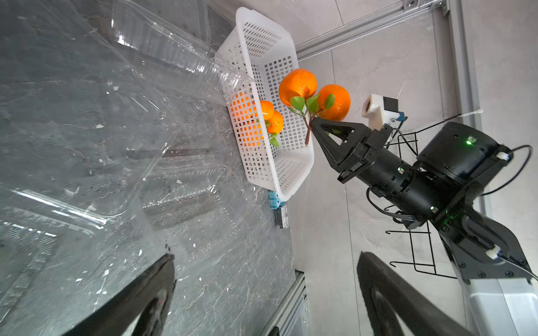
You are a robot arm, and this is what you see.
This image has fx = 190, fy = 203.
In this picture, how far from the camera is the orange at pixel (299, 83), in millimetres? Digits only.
303
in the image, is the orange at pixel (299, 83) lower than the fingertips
no
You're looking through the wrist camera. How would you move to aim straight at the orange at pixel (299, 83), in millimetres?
right 51, up 56
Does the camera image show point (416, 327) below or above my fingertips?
below
